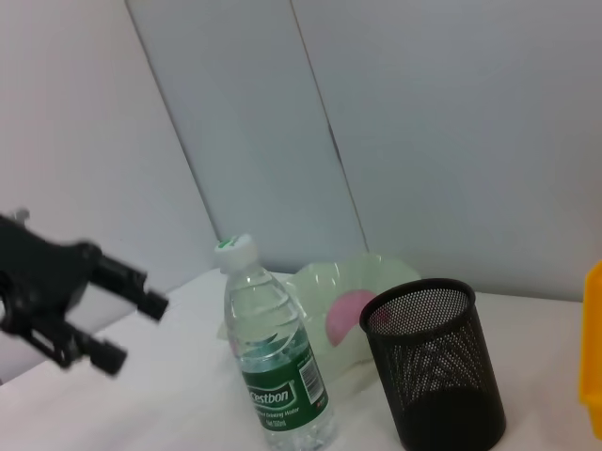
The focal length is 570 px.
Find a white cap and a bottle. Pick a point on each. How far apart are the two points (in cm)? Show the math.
White cap: pixel (237, 253), depth ≈ 41.7 cm
Bottle: pixel (270, 347), depth ≈ 42.9 cm
Offset across the image ≈ 7.5 cm
Depth offset = 42.9 − 41.7 = 1.2 cm
Straight-line distance = √(offset across the image² + depth offset²) = √(7.5² + 1.2²) = 7.6 cm
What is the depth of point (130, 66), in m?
0.93
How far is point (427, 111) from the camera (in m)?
0.57
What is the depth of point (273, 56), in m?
0.71
